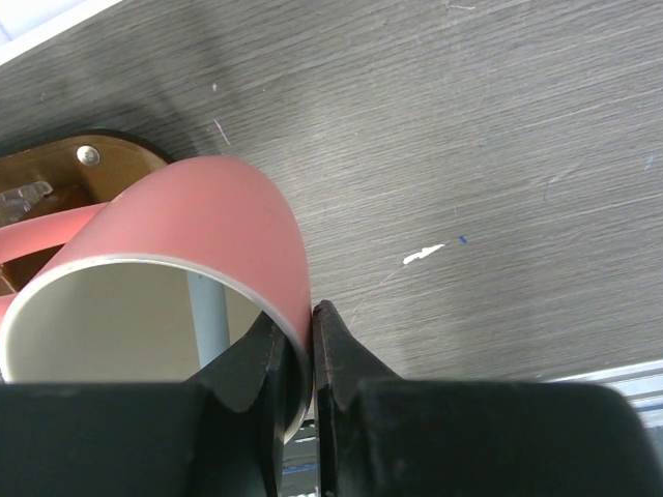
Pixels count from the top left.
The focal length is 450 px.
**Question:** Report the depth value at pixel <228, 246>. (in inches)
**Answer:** 4.2 inches

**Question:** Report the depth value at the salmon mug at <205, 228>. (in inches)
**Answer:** 4.3 inches

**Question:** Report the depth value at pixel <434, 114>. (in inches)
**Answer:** 9.9 inches

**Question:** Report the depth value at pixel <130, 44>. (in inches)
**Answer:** 8.7 inches

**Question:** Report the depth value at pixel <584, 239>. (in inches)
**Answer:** 11.9 inches

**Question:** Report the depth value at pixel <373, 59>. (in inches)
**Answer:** 9.2 inches

